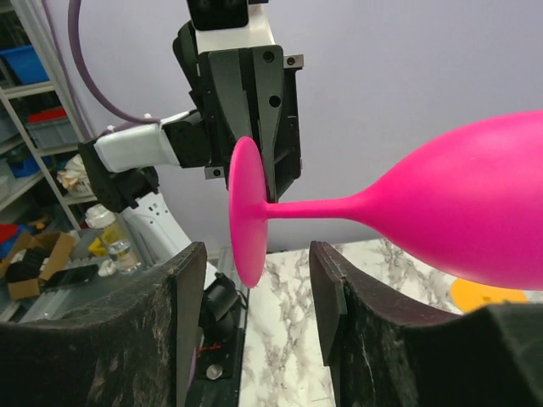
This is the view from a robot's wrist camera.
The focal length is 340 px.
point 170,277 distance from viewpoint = 9.8 cm
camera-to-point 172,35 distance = 66.0 cm
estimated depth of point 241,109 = 22.1 cm
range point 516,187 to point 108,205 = 56.2 cm
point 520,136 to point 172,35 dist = 68.6 cm
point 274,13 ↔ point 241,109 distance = 51.5 cm
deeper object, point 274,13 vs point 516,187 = point 274,13
